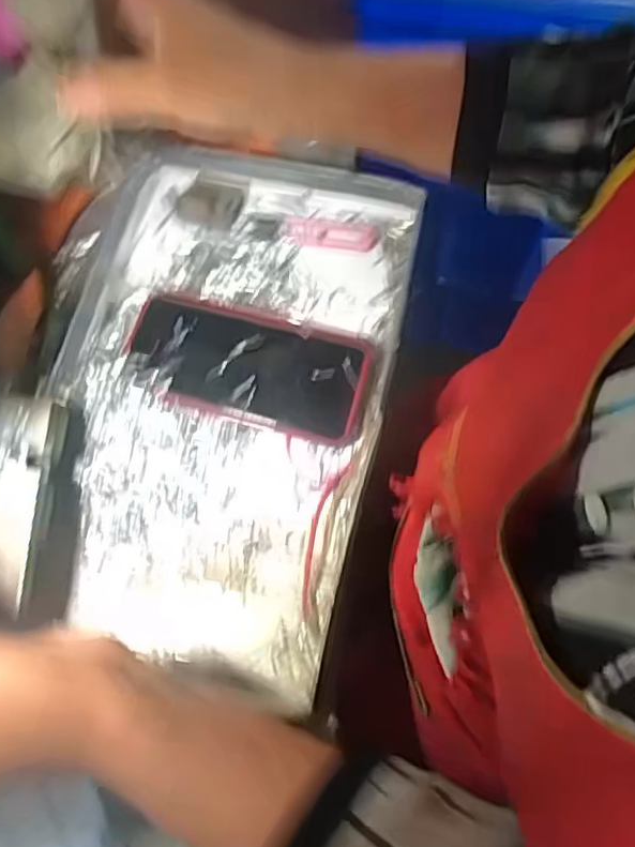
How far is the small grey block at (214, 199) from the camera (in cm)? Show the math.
Edge pixels: (177, 196), (243, 210)
True span ≈ 5.0 cm
Apparent span = √((243 - 177)² + (210 - 196)²) = 67 px
Focal length ≈ 660 px
Depth = focal length · true span / apparent span = 660 · 5.0 / 67 = 49.3 cm
